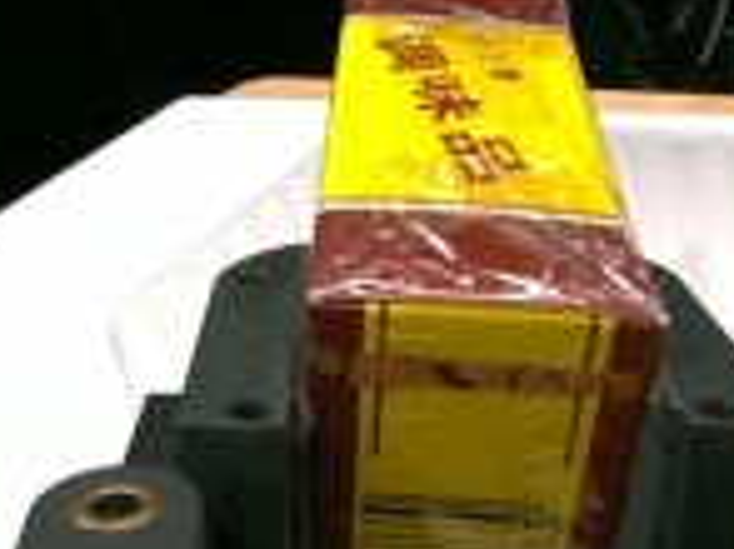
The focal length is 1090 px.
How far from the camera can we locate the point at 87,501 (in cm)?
7.2

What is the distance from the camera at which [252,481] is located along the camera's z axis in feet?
0.249

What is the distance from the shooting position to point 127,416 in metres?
0.401

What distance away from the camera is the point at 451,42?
120 millimetres

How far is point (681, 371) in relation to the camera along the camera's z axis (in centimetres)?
8.3

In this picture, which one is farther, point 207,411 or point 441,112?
point 441,112

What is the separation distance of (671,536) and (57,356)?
40.3 cm

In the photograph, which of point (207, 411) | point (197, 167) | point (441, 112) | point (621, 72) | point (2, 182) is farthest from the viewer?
point (621, 72)

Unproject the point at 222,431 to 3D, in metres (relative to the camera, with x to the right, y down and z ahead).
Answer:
(-0.010, 0.011, 0.075)

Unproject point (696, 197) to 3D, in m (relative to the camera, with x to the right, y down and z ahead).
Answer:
(0.088, -0.021, 0.292)

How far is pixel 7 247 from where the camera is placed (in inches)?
22.13

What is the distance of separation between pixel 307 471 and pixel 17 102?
1.432 m

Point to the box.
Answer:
(461, 446)

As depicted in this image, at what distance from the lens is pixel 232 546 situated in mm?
77

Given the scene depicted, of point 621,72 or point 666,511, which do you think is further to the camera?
point 621,72

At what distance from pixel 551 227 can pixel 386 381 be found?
0.018 m

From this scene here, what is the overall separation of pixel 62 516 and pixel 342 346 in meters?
0.022

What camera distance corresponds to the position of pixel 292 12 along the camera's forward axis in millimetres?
1645
